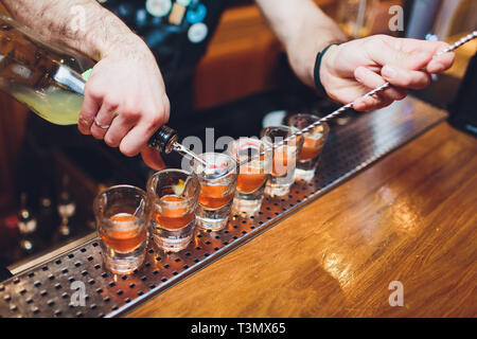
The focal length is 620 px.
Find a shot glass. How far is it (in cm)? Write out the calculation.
Position in the image: (122, 227)
Edges: (120, 185), (124, 273)
Size in pixels = √((124 − 120)² + (273 − 185)²) = 88 px
Actual size ≈ 7.5 cm
Distance from the camera = focal length × actual size ÷ size in pixels = 620 × 7.5 ÷ 88 = 52.8 cm
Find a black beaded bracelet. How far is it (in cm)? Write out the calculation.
Position in the image: (318, 69)
Edges: (318, 90), (327, 46)
Size in pixels = √((327 − 318)² + (90 − 46)²) = 45 px
Actual size ≈ 5.1 cm
Distance from the camera = focal length × actual size ÷ size in pixels = 620 × 5.1 ÷ 45 = 70.3 cm
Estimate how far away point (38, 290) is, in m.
0.51
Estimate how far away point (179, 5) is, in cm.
83.6
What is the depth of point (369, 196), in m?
0.65
